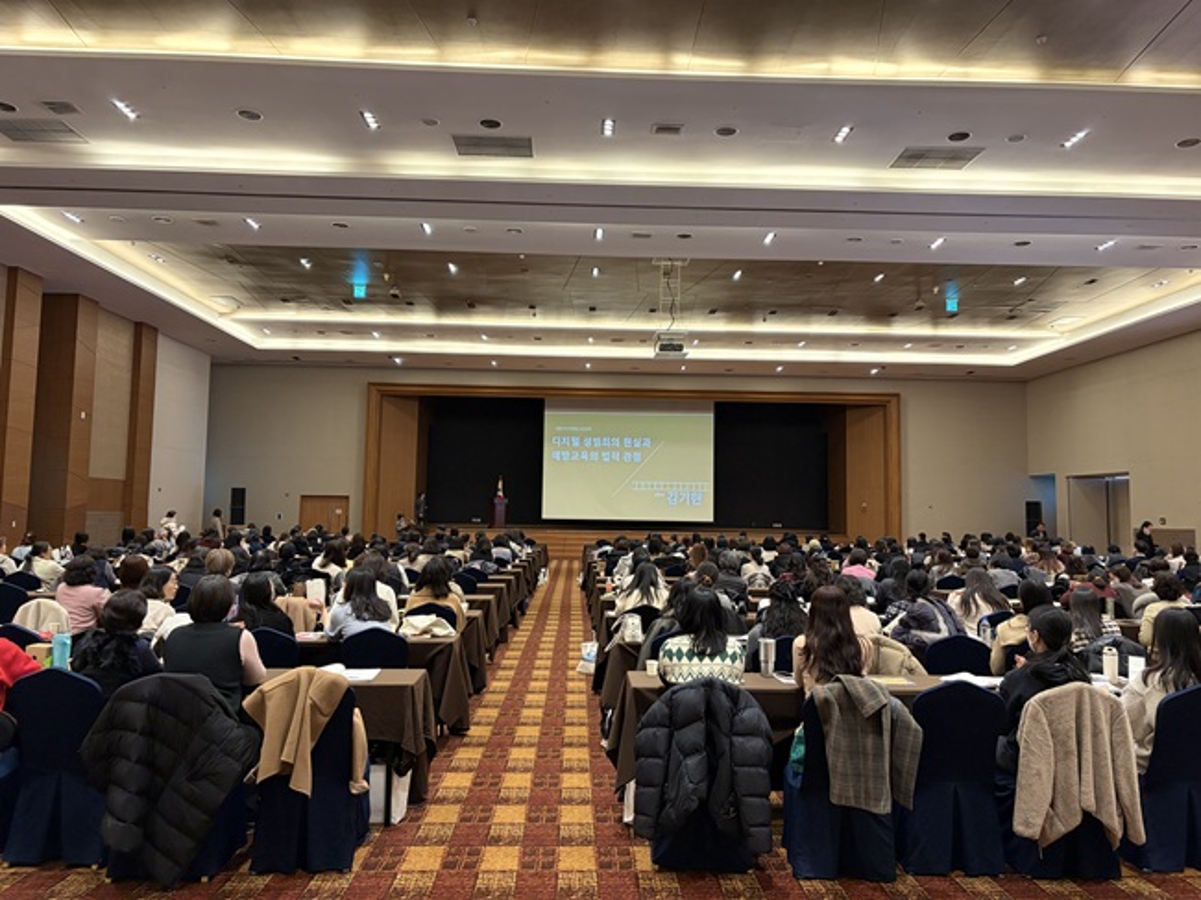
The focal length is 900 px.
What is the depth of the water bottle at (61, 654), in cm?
490.7
